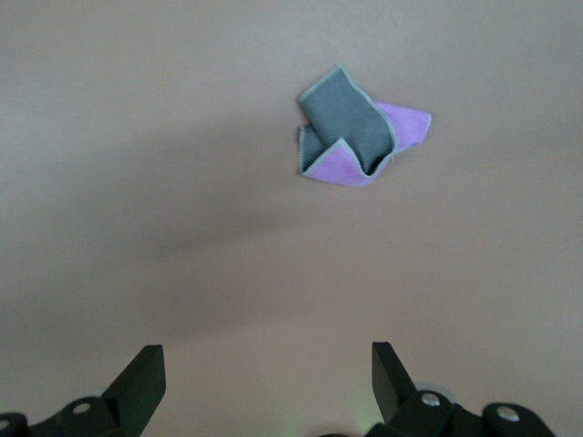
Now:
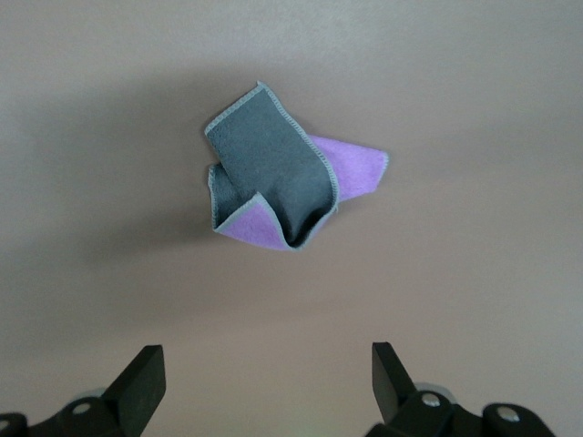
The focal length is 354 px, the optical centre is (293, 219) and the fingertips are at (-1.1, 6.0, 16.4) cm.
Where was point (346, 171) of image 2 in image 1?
[401, 127]
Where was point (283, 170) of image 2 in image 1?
[356, 124]
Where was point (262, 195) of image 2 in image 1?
[344, 139]
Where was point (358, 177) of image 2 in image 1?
[410, 131]
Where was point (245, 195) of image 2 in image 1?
[329, 142]
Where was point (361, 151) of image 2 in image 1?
[411, 112]
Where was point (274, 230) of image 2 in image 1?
[353, 164]
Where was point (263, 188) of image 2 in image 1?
[343, 136]
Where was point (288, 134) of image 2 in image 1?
[358, 99]
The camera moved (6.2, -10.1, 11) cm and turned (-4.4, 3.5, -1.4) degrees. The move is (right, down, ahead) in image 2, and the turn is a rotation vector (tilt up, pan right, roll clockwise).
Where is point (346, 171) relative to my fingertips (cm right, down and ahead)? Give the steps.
Match in image 1: (401, 127)
Lens distortion: small
With the camera's turn undone = (401, 127) rotated by (4.4, -3.5, 1.4) degrees = (382, 102)
Parallax in y = 102 - 171 = -69 px
Pixels from centre = 102 - 219 = -117 px
Depth = (focal length × move down - pixels from centre × move ahead) / parallax = (354 × (-10.1) - (-117) × 11) / (-69) = (-3575.4 - (-1287)) / (-69) = -2288.4 / (-69) = 33.2 cm
Right of the camera = (x - centre x) × depth / focal length = (346 - 293) × 33.2 / 354 = 5.0 cm
Down from the camera = (y - centre y) × depth / focal length = (171 - 219) × 33.2 / 354 = -4.5 cm
From the fingertips = (right, down, depth) - fingertips = (5.0, -4.5, 33.2) - (-1.1, 6.0, 16.4) = (6.1, -10.5, 16.8) cm
Is that point where the fingertips would close? no
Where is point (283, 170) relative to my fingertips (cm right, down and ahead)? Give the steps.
Match in image 1: (356, 124)
Lens distortion: small
With the camera's turn undone = (356, 124) rotated by (4.4, -3.5, 1.4) degrees = (338, 97)
Parallax in y = 97 - 170 = -73 px
Pixels from centre = 97 - 219 = -122 px
Depth = (focal length × move down - pixels from centre × move ahead) / parallax = (354 × (-10.1) - (-122) × 11) / (-73) = (-3575.4 - (-1342)) / (-73) = -2233.4 / (-73) = 30.6 cm
Right of the camera = (x - centre x) × depth / focal length = (283 - 293) × 30.6 / 354 = -0.9 cm
Down from the camera = (y - centre y) × depth / focal length = (170 - 219) × 30.6 / 354 = -4.2 cm
From the fingertips = (right, down, depth) - fingertips = (-0.9, -4.2, 30.6) - (-1.1, 6.0, 16.4) = (0.2, -10.2, 14.2) cm
Is that point where the fingertips would close? no
